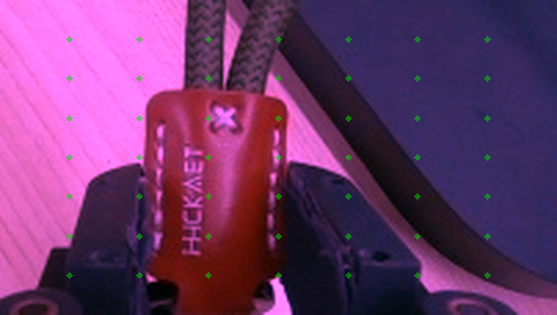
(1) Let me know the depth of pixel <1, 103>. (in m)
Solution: 0.204 meters
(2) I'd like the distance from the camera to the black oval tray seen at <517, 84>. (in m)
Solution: 0.256 meters
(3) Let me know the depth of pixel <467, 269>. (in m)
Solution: 0.229 meters
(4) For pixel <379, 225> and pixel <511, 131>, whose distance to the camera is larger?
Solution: Pixel <511, 131>
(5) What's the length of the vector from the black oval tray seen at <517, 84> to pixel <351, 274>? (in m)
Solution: 0.199 meters
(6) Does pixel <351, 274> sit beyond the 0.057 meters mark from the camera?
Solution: Yes
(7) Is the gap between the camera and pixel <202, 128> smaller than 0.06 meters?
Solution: No
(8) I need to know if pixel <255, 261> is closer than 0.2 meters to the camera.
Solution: Yes
